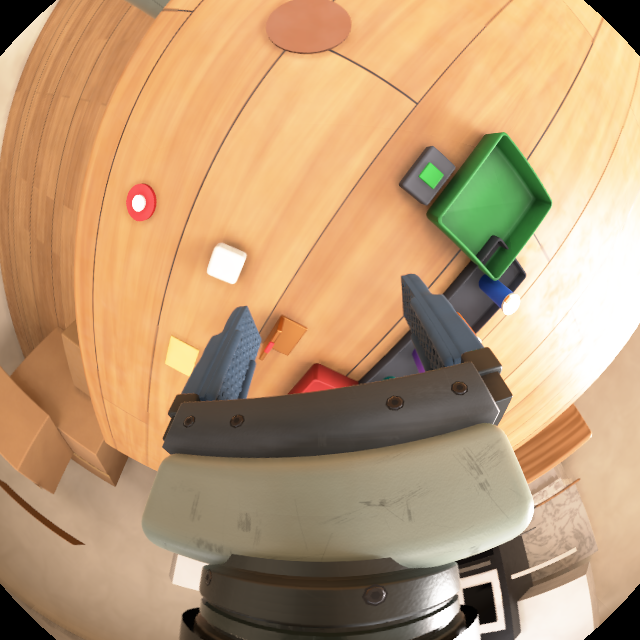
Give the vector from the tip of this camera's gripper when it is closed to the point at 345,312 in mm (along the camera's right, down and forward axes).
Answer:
(27, -2, 146)

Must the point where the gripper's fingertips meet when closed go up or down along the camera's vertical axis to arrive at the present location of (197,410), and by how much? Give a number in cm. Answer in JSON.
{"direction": "down", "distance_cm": 3.5}

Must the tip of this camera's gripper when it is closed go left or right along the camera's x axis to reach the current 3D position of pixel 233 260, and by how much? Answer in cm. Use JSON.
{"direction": "left", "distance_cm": 9.3}

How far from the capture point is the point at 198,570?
38.38 inches

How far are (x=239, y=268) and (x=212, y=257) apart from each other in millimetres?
32

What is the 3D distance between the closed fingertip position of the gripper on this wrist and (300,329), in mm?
159

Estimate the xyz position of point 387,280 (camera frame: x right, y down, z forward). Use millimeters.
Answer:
(77, -45, 276)

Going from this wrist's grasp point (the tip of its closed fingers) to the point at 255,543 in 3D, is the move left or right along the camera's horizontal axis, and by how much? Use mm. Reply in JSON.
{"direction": "left", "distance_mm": 17}

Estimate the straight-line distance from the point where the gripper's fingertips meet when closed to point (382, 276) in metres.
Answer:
0.14

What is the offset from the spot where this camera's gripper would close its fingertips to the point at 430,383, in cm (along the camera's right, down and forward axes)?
(2.5, 2.3, -9.3)

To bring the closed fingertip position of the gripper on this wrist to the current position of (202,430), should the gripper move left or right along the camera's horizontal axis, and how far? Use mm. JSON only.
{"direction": "left", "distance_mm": 38}

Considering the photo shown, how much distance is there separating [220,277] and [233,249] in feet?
0.11

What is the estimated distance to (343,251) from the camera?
258 millimetres

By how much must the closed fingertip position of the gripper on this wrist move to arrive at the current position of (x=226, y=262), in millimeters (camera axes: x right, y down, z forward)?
(-101, -53, 89)

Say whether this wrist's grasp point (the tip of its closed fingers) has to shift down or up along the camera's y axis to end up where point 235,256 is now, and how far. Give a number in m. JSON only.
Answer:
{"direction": "up", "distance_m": 0.059}

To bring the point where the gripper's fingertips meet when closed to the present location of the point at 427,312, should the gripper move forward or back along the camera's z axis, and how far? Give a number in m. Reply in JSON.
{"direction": "back", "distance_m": 0.050}

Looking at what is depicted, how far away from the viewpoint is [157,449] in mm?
560

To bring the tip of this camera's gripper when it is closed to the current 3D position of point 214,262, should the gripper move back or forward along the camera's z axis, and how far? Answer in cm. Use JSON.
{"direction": "forward", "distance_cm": 8.8}

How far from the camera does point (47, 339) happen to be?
1.13 metres

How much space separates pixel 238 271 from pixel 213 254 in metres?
0.03
